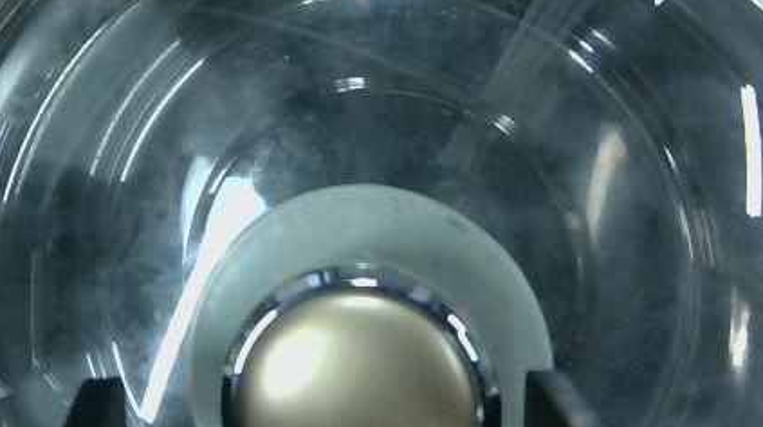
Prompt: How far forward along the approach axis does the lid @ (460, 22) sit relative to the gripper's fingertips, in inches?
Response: Close to 3.9 inches.

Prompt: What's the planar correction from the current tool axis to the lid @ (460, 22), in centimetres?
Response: Go 4.9 centimetres right and 7.3 centimetres up.

